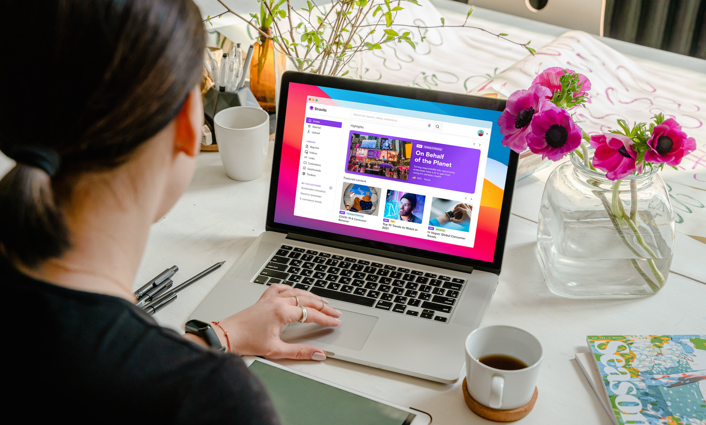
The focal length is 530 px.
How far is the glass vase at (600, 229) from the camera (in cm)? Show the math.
Edges: (576, 155), (577, 298)
Actual size across the view: about 21.9 cm
Apparent size = sqrt((577 - 576)^2 + (298 - 155)^2) = 143 px
Depth = focal length * actual size / apparent size = 530 * 21.9 / 143 = 81.2 cm
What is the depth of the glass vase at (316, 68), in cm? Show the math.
Edges: (274, 78), (360, 78)
Actual size across the view: about 19.3 cm
Apparent size = 360 - 274 = 86 px
Depth = focal length * actual size / apparent size = 530 * 19.3 / 86 = 118.9 cm
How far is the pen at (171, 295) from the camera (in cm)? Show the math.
Edges: (147, 313), (224, 260)
Actual size across the view: about 15.3 cm
Apparent size = sqrt((224 - 147)^2 + (313 - 260)^2) = 93 px
Depth = focal length * actual size / apparent size = 530 * 15.3 / 93 = 87.2 cm
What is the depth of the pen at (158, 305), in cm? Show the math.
Edges: (146, 312), (176, 294)
Actual size across the view: about 5.5 cm
Apparent size = sqrt((176 - 146)^2 + (312 - 294)^2) = 35 px
Depth = focal length * actual size / apparent size = 530 * 5.5 / 35 = 83.3 cm
